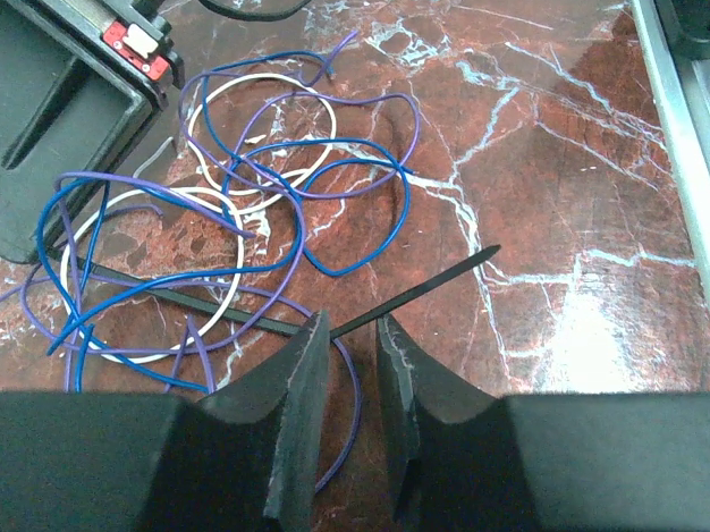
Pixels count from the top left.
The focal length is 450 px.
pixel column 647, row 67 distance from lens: 22.3 cm
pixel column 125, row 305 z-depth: 18.4 cm
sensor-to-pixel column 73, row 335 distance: 17.6 cm
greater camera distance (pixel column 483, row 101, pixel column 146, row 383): pixel column 483, row 101
